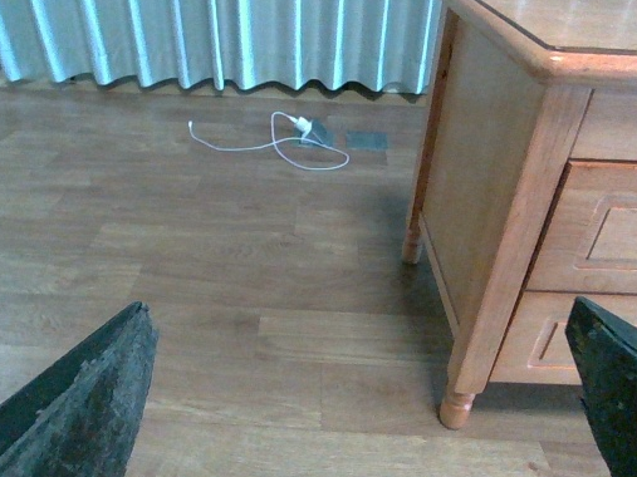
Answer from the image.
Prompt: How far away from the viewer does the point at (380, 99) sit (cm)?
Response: 169

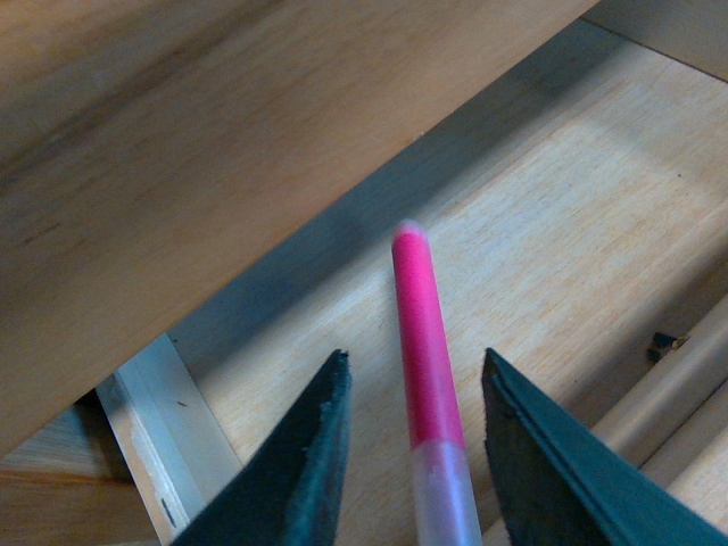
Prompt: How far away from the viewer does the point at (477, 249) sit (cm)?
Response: 25

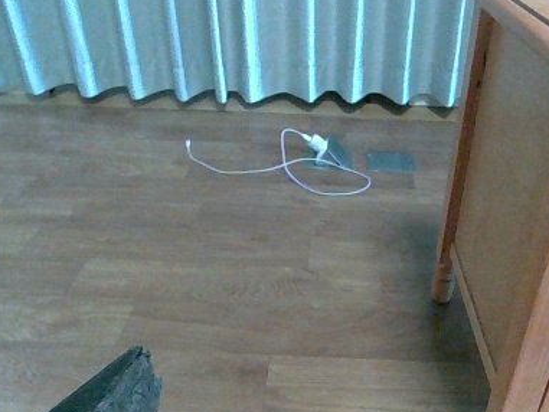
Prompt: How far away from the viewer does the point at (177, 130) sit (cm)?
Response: 155

